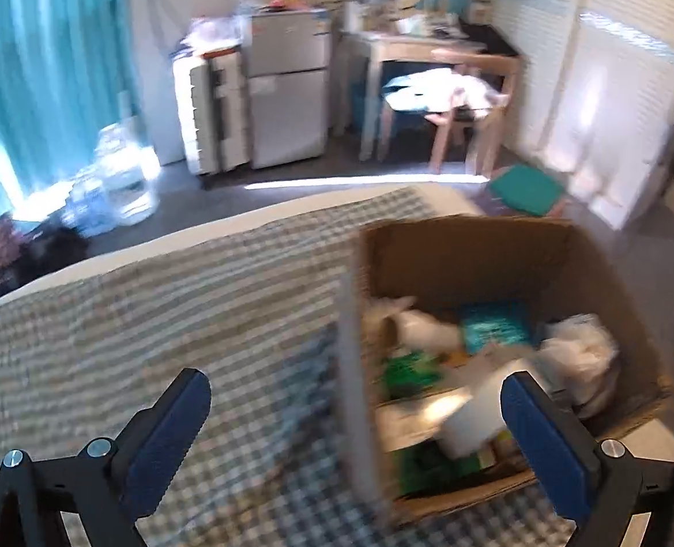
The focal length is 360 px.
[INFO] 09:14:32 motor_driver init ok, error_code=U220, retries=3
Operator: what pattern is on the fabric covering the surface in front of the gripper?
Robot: Checks and stripes
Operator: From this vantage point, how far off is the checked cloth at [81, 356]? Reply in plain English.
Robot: The checked cloth at [81, 356] sits 33cm from the camera.
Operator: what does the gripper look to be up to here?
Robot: Possibly sorting or picking items from a box
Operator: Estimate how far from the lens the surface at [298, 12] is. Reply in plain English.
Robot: The camera sees the surface at [298, 12] at a depth of 125cm.
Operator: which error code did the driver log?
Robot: The driver logged error code U220.
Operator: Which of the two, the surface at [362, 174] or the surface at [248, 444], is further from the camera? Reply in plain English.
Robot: Between the surface at [362, 174] and the surface at [248, 444], the greater distance from the camera belongs to the surface at [362, 174].
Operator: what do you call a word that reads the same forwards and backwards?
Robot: It's called a palindrome.
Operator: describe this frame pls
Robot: A gripper is over a surface covered with patterned fabric, next to an open cardboard box of mixed items, with a small fridge, a desk and a chair in the background.
